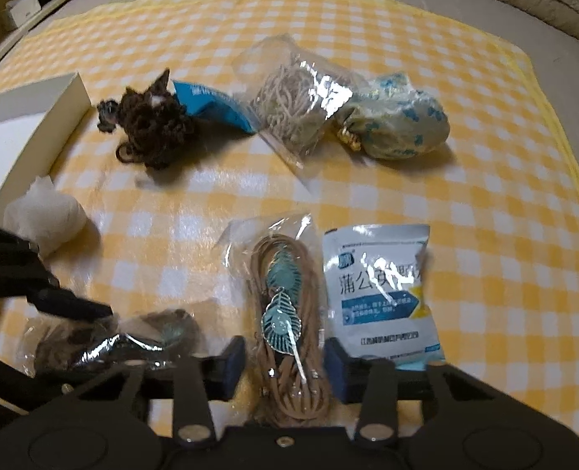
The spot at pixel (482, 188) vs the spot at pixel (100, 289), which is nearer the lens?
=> spot at pixel (100, 289)
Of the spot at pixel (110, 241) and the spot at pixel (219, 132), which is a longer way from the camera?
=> spot at pixel (219, 132)
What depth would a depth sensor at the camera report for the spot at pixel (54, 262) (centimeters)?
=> 19.5
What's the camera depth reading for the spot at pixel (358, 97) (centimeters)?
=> 20.3
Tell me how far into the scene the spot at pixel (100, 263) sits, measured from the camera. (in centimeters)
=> 19.6
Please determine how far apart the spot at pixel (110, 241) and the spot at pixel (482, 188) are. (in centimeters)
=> 29.6
